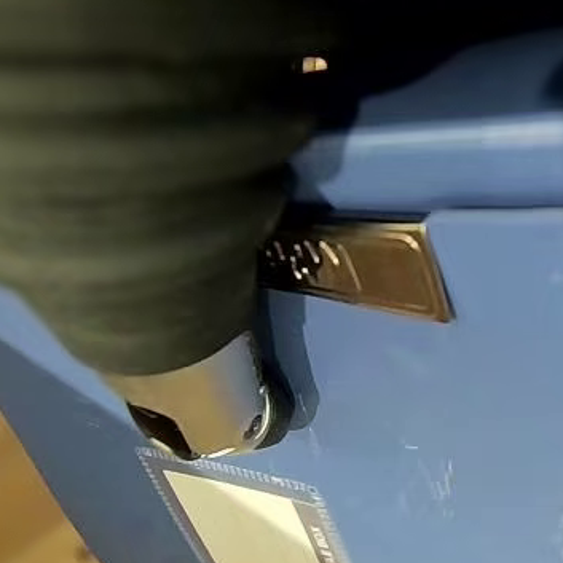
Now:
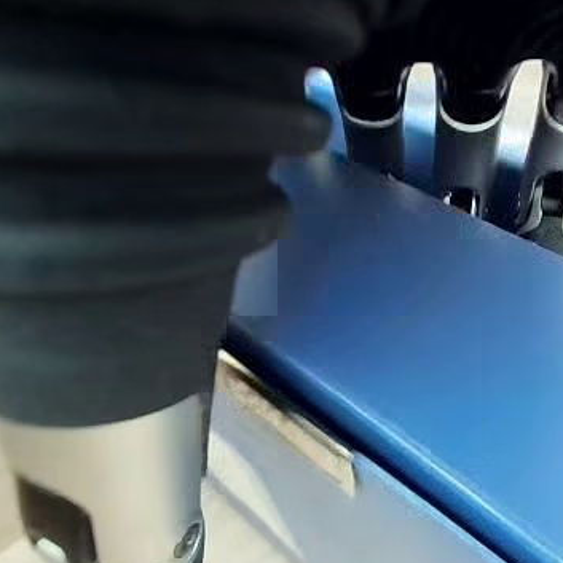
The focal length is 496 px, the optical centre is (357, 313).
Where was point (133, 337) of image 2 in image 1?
on the gripper
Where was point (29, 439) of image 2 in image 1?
moved
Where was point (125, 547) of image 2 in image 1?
moved
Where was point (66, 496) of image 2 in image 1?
moved
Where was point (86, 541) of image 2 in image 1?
on the gripper
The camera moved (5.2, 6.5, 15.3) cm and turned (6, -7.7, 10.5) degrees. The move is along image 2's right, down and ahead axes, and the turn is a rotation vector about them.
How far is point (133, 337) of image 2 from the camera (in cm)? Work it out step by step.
Match in image 1: it moves with the camera, so can't triangulate
Depth ≈ 5.7 cm
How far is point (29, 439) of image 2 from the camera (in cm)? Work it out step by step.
Match in image 1: it moved, so can't triangulate
Depth ≈ 6.1 cm
